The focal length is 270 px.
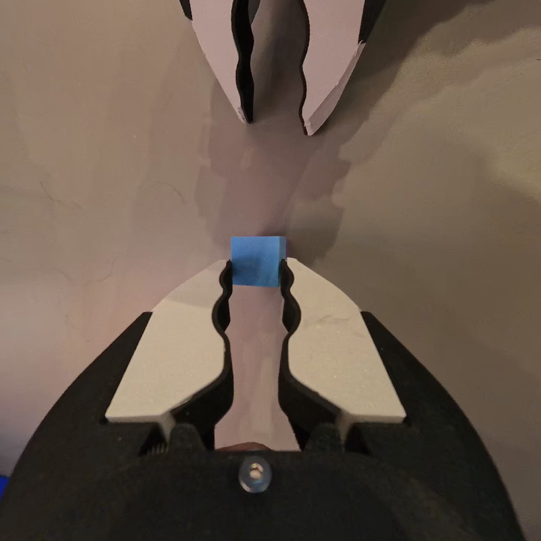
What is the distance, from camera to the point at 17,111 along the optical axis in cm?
21.0

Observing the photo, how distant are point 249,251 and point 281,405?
3.15 inches

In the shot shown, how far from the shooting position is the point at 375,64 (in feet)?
0.56

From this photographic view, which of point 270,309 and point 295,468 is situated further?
point 270,309

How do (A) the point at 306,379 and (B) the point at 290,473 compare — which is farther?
(A) the point at 306,379

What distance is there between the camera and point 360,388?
6.8 cm

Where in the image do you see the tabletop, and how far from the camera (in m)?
(74, 171), 0.206 m

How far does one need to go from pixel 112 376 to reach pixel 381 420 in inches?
2.64

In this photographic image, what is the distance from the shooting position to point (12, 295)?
0.23m

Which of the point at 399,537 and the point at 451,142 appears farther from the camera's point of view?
the point at 451,142

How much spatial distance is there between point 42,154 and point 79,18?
98 mm

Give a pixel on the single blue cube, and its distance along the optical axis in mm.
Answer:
(255,264), 138 mm

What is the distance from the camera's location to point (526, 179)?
0.16 meters

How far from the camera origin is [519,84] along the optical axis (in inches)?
6.28

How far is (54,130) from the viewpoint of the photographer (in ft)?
0.68

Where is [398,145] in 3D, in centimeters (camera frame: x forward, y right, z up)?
(17.1, 7.6, 7.3)

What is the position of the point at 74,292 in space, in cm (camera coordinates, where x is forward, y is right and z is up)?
(21.6, -16.4, -1.9)

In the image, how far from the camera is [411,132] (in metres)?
0.17

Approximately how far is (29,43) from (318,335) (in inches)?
11.67
